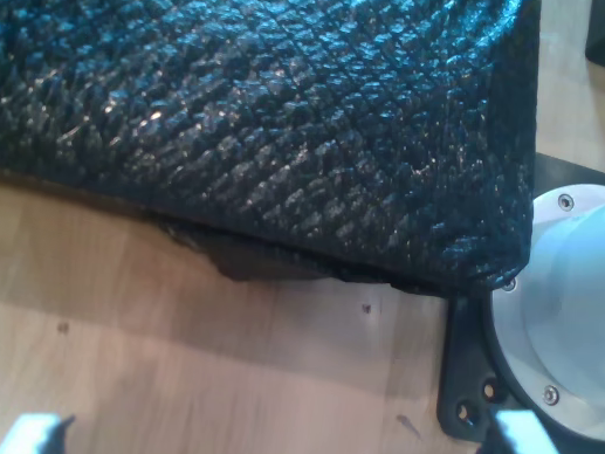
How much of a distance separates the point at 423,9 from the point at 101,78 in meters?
0.12

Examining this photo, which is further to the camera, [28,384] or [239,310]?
[239,310]

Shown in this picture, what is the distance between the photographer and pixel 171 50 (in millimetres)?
224

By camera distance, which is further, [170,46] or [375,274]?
[375,274]

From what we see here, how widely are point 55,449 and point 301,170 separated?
12.8 cm

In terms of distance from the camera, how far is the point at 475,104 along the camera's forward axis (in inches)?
10.00

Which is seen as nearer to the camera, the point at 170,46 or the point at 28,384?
the point at 170,46

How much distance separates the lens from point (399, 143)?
0.783 feet

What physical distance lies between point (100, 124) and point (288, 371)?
145 mm

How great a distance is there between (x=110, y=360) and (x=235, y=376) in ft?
0.17

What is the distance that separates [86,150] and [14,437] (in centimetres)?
11.4

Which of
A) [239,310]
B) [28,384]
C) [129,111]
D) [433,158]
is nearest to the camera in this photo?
[129,111]

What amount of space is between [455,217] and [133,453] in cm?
15.7

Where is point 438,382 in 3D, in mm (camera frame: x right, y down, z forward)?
(62, 71, 328)

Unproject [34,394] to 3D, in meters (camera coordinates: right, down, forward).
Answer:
(-0.105, 0.066, 0.279)

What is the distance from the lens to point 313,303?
32.0 centimetres

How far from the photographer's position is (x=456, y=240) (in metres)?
0.24

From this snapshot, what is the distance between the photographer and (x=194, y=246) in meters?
0.28

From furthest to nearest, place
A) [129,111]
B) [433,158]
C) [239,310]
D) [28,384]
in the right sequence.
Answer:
[239,310]
[28,384]
[433,158]
[129,111]

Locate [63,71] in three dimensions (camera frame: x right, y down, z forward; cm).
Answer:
(-7.1, -4.6, 21.3)

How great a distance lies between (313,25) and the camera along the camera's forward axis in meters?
0.24

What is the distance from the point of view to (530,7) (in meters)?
0.28

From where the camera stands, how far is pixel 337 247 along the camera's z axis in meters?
0.23
